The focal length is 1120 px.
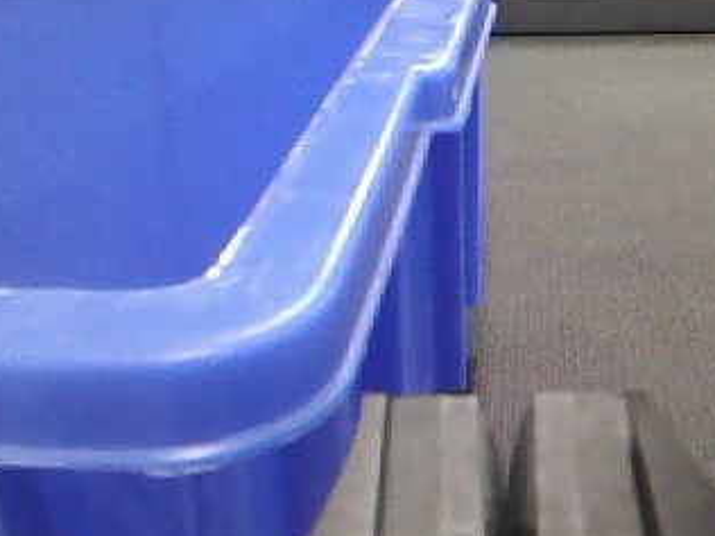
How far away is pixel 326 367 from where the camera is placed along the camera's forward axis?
0.13 meters

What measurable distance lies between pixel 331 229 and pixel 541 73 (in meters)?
0.73

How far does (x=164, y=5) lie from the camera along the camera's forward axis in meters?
0.46

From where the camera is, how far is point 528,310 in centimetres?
50.1

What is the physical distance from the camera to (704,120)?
0.72 metres

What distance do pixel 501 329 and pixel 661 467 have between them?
0.39m

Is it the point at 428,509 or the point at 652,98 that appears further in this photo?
the point at 652,98

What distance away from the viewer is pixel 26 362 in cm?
12.4

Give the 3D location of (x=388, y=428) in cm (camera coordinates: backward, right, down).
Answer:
(-10.4, 0.3, 1.5)

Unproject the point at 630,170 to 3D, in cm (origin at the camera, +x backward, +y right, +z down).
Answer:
(-65.2, 16.2, -5.7)

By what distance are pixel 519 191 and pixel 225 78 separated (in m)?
0.23

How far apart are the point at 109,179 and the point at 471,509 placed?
1.370 feet

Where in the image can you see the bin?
(64, 274)

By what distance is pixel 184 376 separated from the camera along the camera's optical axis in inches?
4.84

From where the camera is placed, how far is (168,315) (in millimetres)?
131

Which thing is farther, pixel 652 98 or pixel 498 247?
pixel 652 98

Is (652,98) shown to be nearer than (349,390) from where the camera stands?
No

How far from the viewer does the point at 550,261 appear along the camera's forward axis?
54.5cm
